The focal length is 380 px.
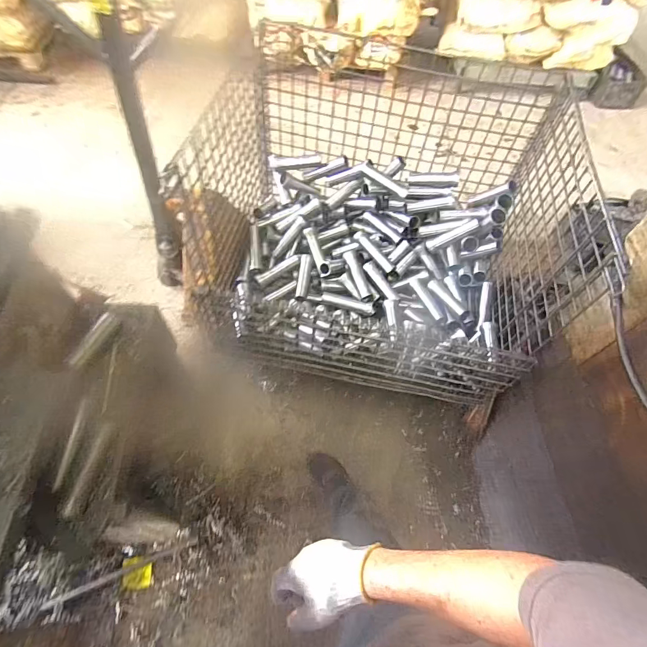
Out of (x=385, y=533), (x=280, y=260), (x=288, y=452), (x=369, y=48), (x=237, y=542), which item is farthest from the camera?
(x=369, y=48)

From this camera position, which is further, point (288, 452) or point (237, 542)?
point (288, 452)

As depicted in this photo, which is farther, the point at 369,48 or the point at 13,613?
the point at 369,48

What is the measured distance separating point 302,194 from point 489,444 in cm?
117.6

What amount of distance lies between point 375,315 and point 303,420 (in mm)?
472

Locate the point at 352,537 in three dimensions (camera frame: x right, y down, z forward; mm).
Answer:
(58, 427, 741)

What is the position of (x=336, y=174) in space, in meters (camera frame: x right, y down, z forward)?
(0.051, -0.581, 1.544)

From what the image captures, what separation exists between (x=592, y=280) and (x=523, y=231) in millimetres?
388

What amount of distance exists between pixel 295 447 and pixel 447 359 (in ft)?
2.010

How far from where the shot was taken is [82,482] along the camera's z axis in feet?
2.374

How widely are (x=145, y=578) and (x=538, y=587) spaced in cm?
120.1

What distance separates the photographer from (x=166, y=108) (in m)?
1.961

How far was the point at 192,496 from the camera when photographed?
46.43 inches

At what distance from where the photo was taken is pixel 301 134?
4.834 ft

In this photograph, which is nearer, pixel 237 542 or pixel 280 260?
pixel 237 542

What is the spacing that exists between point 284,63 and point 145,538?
8.458ft

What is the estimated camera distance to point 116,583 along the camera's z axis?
42.16 inches

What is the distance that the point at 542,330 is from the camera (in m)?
1.013

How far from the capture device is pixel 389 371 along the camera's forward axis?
50.48 inches

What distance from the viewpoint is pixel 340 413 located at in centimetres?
141.8

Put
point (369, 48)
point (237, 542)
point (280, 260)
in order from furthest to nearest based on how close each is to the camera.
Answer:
point (369, 48), point (280, 260), point (237, 542)

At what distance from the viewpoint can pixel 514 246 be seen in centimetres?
126.1

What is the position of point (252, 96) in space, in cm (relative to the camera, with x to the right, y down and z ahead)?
(-22.3, -70.7, 124.3)
